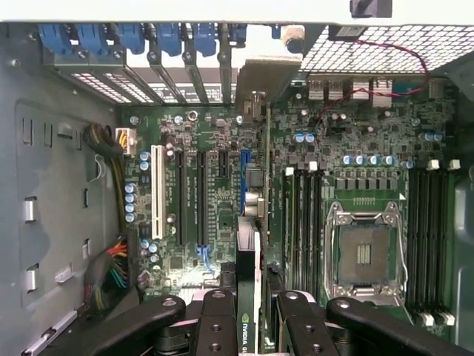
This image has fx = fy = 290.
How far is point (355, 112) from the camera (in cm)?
27.7
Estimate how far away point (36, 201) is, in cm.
16.2
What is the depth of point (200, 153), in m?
0.272
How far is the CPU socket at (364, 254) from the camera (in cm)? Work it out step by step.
True size ≈ 7.8 cm
Edges: (324, 254), (404, 254)
Size in the image = 404 - 324 = 80 px
Depth = focal length · true size / size in the image = 290 · 7.8 / 80 = 28.3 cm
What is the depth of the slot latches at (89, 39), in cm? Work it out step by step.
True size ≈ 1.3 cm
Edges: (79, 42), (104, 37)
Size in the image = √((104 - 79)² + (42 - 37)²) = 25 px
Depth = focal length · true size / size in the image = 290 · 1.3 / 25 = 15.1 cm
